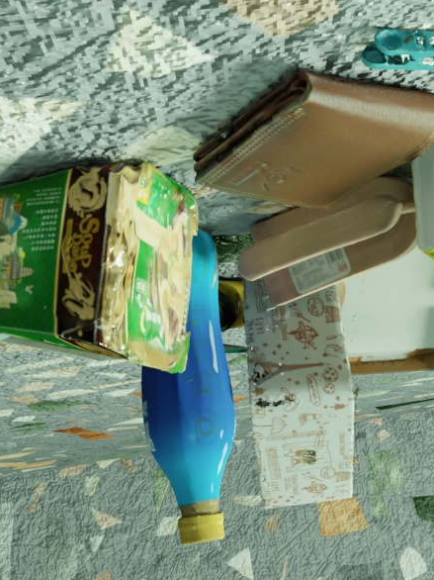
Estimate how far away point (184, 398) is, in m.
0.612
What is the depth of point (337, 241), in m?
0.605
